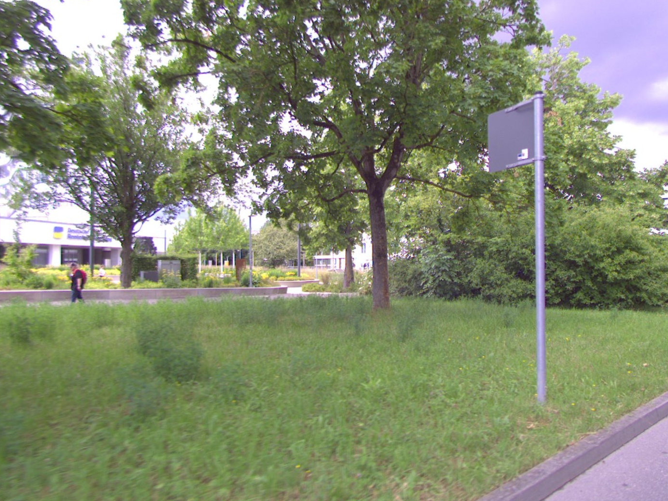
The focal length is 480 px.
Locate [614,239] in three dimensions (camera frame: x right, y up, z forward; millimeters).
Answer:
(8987, 334, 15119)

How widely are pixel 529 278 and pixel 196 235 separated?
108 feet

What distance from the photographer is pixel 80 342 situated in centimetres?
769

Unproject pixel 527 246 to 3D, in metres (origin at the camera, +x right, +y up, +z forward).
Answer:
(6.90, 0.13, 16.92)

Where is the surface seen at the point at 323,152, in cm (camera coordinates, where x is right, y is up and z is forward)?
(-27, 241, 1214)

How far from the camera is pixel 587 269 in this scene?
15.7m

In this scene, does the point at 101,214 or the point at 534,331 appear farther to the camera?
the point at 101,214

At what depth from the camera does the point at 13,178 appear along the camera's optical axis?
20.0 metres

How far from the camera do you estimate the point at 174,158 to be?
1268 cm

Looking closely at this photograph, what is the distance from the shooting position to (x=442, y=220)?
768 inches

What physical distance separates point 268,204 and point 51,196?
10677 mm

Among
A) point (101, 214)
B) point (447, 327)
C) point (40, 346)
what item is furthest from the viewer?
point (101, 214)

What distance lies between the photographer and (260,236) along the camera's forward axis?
187 ft

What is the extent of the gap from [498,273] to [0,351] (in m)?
14.6

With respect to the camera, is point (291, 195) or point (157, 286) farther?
point (157, 286)

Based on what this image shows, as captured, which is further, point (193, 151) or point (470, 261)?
point (470, 261)

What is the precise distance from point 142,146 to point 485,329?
16220mm

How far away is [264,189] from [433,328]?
785cm

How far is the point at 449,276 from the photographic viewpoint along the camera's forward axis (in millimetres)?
18233

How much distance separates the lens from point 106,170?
71.7 ft

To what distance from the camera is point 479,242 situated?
61.5ft

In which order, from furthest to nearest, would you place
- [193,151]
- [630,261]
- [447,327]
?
[630,261] → [193,151] → [447,327]

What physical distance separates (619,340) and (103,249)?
6507 centimetres
